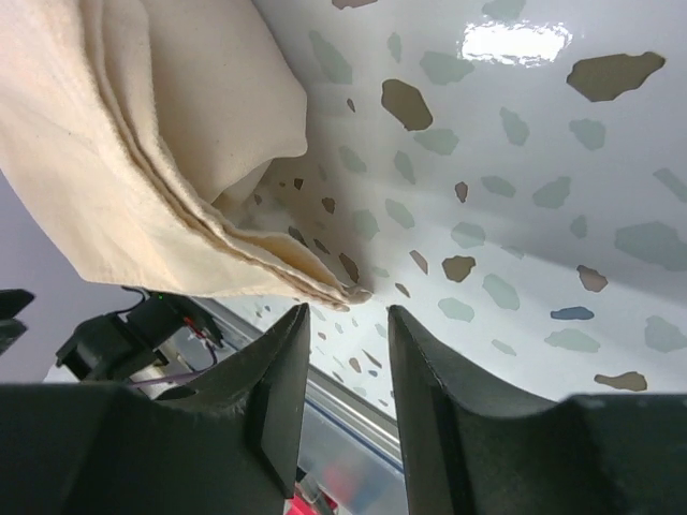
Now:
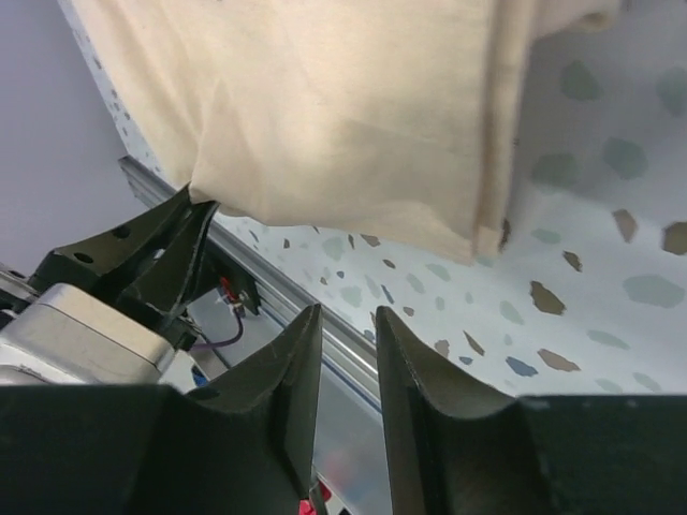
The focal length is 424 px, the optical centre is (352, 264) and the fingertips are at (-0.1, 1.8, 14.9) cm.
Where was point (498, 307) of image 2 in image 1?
[375, 328]
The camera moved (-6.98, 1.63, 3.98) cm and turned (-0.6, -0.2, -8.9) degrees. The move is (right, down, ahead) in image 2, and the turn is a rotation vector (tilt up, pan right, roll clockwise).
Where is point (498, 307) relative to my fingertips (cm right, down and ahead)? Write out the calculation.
In image 1: (375, 328)
Lens distortion: small
With the camera's turn undone = (375, 328) rotated by (0.6, 0.2, 8.9) degrees = (367, 326)
Shift in x = 367 - 498 = -131 px
Pixels from centre = 367 - 352 = 15 px
Depth = (focal length × move right - pixels from centre × move ahead) / shift = (424 × (-6.98) - 15 × 3.98) / (-131) = (-2959.52 - 59.7) / (-131) = -3019.22 / (-131) = 23.0 cm
Right of the camera = (x - centre x) × depth / focal length = (498 - 352) × 23.0 / 424 = 7.9 cm
Down from the camera = (y - centre y) × depth / focal length = (307 - 264) × 23.0 / 424 = 2.3 cm
From the fingertips = (right, down, depth) - fingertips = (7.9, 2.3, 23.0) - (-0.1, 1.8, 14.9) = (8.0, 0.5, 8.1) cm
Between the fingers? no
